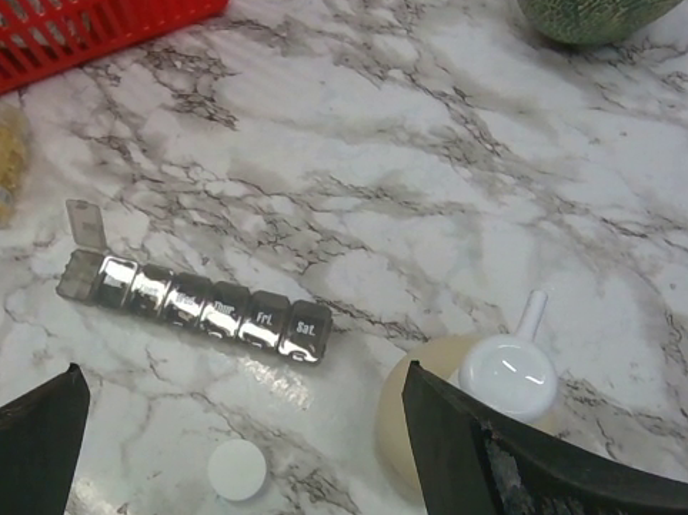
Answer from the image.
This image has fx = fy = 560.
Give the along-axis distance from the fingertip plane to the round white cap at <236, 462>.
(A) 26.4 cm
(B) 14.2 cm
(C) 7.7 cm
(C)

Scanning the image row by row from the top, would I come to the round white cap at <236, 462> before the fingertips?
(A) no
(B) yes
(A)

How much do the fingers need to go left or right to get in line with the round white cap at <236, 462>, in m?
Left by 0.013 m

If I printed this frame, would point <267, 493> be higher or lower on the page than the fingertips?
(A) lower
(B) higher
(A)

